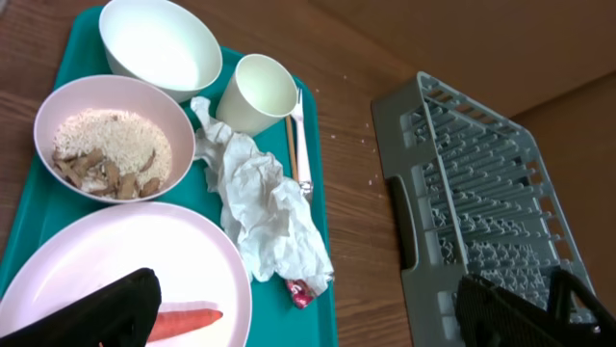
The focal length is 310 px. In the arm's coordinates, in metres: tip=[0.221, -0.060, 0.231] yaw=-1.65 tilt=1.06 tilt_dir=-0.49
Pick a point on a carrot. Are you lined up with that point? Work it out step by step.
Carrot: pixel (176, 322)
Spot straight below the gripper: (143, 313)
Error right in the picture ≈ 0.024 m
Error up in the picture ≈ -0.006 m
Picture right, in the arm's axes = (cos(yaw), sin(yaw)) = (cos(-1.65), sin(-1.65)) = (-0.079, -0.997)
Picture up, in the arm's axes = (-sin(yaw), cos(yaw)) = (0.997, -0.079)
Move = error right × picture right + error up × picture up = 0.024 × (-0.079, -0.997) + (-0.006) × (0.997, -0.079) = (-0.008, -0.023) m
Target = tip + move = (0.221, -0.060) + (-0.008, -0.023) = (0.213, -0.083) m
Distance to move = √((-0.008)² + (-0.023)²) = 0.024 m
Lined up (within 0.02 m)? 0.024 ≥ 0.02, so no
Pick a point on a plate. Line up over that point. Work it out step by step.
Plate: pixel (152, 235)
Spot straight below the gripper: (143, 313)
Error right in the picture ≈ -0.008 m (measured parallel to the ground, though from here the point appears right of the landing spot)
Error up in the picture ≈ 0.067 m
Picture right, in the arm's axes = (cos(yaw), sin(yaw)) = (cos(-1.65), sin(-1.65)) = (-0.079, -0.997)
Picture up, in the arm's axes = (-sin(yaw), cos(yaw)) = (0.997, -0.079)
Move = error right × picture right + error up × picture up = -0.008 × (-0.079, -0.997) + 0.067 × (0.997, -0.079) = (0.067, 0.003) m
Target = tip + move = (0.221, -0.060) + (0.067, 0.003) = (0.288, -0.057) m
Distance to move = √(0.067² + 0.003²) = 0.067 m
Lined up before the move (within 0.02 m)? 0.067 ≥ 0.02, so no
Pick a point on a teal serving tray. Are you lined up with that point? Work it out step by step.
Teal serving tray: pixel (285, 326)
Spot straight below the gripper: (143, 313)
Error right in the picture ≈ 0.146 m
Error up in the picture ≈ -0.006 m
Picture right, in the arm's axes = (cos(yaw), sin(yaw)) = (cos(-1.65), sin(-1.65)) = (-0.079, -0.997)
Picture up, in the arm's axes = (-sin(yaw), cos(yaw)) = (0.997, -0.079)
Move = error right × picture right + error up × picture up = 0.146 × (-0.079, -0.997) + (-0.006) × (0.997, -0.079) = (-0.018, -0.145) m
Target = tip + move = (0.221, -0.060) + (-0.018, -0.145) = (0.203, -0.205) m
Distance to move = √((-0.018)² + (-0.145)²) = 0.146 m
Lined up (within 0.02 m)? 0.146 ≥ 0.02, so no
